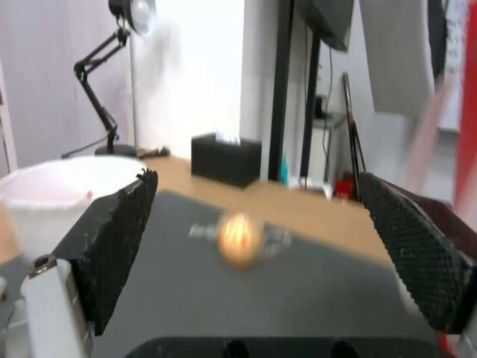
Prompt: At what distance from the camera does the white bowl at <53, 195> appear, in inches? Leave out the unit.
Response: 19.3

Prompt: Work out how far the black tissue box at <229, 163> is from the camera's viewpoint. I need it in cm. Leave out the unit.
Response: 73.8

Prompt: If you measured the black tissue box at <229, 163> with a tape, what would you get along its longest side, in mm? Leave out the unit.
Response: 229

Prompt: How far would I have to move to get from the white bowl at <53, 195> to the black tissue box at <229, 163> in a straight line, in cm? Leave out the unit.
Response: 43.0

